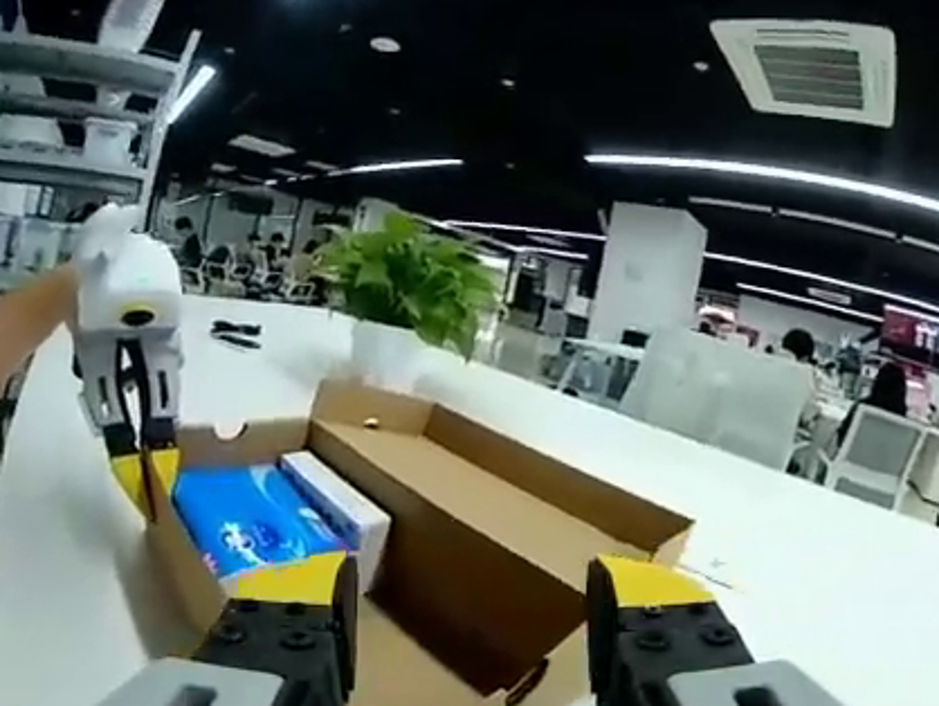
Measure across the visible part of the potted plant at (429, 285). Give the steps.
Physical span ≈ 24.9 cm
Edges: (356, 319), (479, 263)
Span in pixels = √((479 − 356)² + (319 − 263)²) = 135 px
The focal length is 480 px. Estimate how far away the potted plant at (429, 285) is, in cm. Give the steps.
Distance from the camera = focal length × physical span ÷ span in pixels = 480 × 24.9 ÷ 135 = 88.5 cm
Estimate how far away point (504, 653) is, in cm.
24.0
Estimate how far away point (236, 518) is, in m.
0.268
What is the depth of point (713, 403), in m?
1.046
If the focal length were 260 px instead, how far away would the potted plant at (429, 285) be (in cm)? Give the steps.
Distance from the camera = focal length × physical span ÷ span in pixels = 260 × 24.9 ÷ 135 = 48.0 cm
